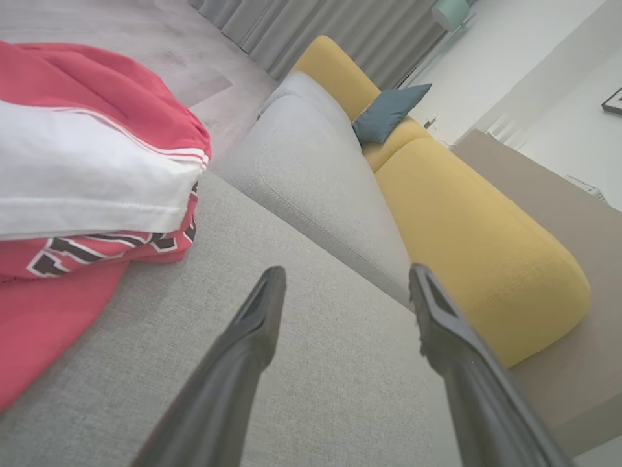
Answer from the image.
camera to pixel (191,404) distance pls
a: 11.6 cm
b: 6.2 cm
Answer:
b: 6.2 cm
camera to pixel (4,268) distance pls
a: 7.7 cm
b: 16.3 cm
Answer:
b: 16.3 cm
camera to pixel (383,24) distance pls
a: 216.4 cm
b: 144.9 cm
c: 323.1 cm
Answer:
c: 323.1 cm
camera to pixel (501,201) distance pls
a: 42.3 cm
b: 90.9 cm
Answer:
b: 90.9 cm
